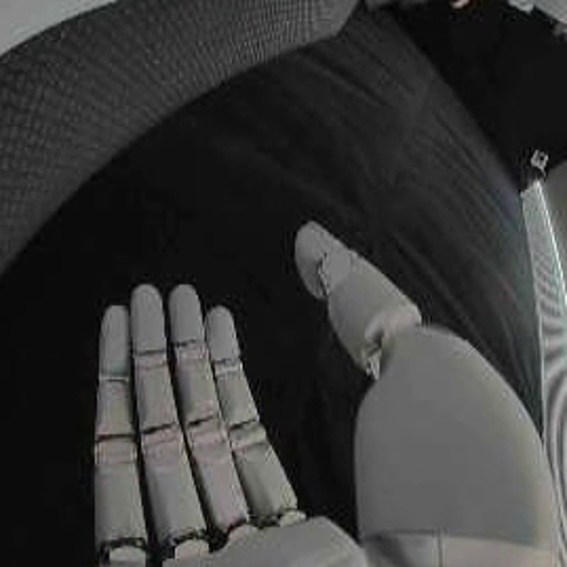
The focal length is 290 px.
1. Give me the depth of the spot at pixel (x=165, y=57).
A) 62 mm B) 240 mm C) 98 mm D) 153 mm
B
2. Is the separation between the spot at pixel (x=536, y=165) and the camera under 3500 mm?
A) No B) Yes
B
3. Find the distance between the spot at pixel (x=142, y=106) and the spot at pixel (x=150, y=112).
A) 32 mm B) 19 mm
B
